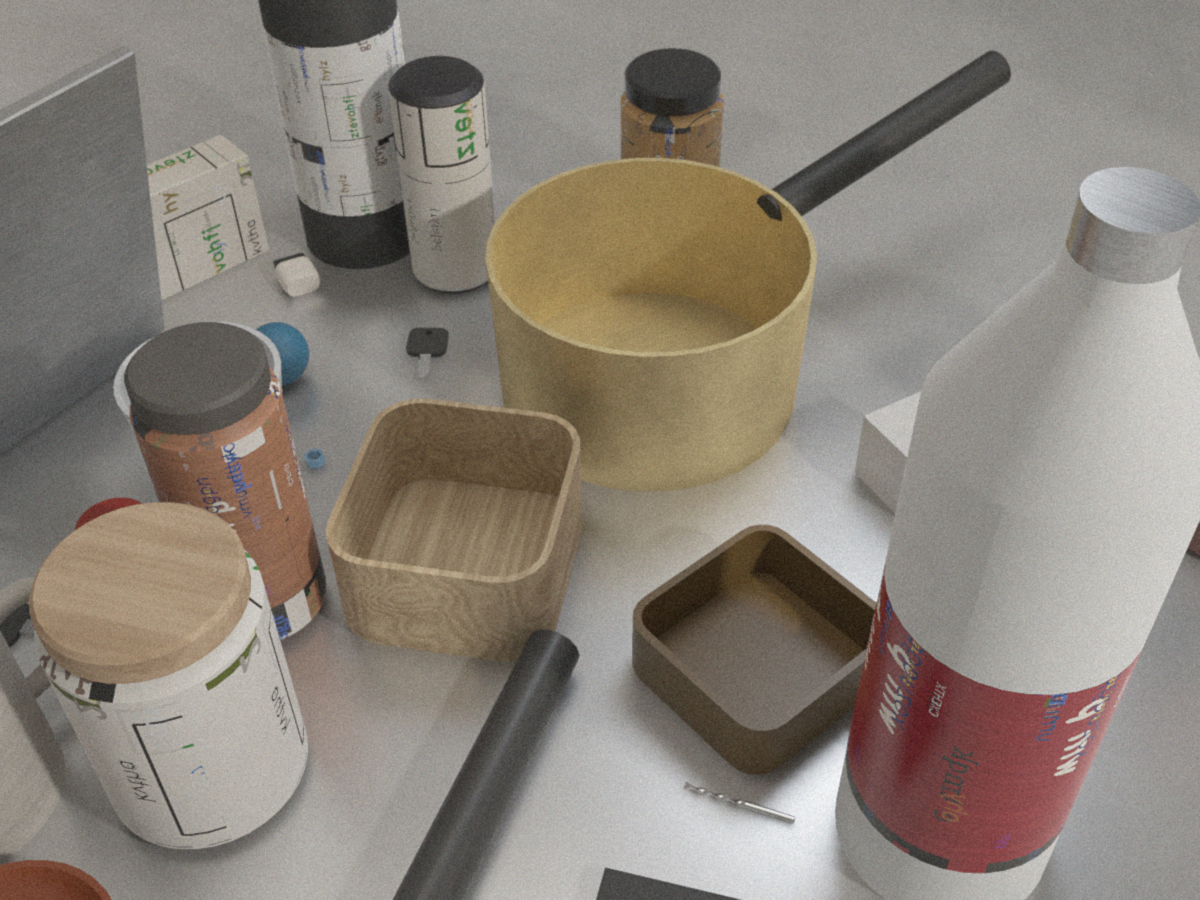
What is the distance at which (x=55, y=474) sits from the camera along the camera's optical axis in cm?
72.0

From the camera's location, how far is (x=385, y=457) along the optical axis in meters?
0.680

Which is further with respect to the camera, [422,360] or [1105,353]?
[422,360]

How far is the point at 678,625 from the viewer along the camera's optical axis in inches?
25.19

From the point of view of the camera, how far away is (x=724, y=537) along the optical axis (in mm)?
683

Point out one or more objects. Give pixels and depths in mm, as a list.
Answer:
- plug [296,274]: 820 mm
- tray [754,646]: 631 mm

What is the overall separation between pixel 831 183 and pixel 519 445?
0.227 metres

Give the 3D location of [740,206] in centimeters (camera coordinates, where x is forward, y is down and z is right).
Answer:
(75.4, -13.5, 7.8)

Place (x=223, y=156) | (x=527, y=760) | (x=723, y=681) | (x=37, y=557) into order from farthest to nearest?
(x=223, y=156)
(x=37, y=557)
(x=723, y=681)
(x=527, y=760)

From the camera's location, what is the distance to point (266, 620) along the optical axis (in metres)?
0.521

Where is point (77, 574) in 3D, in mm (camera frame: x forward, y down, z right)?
(501, 46, -193)

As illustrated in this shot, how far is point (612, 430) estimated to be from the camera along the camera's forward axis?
677mm

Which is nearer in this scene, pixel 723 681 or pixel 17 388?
pixel 723 681

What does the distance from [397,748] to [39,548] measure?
0.744 ft

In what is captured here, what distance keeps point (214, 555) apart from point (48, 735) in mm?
140

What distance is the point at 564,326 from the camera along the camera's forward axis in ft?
2.613

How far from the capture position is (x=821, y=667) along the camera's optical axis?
0.622m

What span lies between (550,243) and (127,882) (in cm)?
39.9
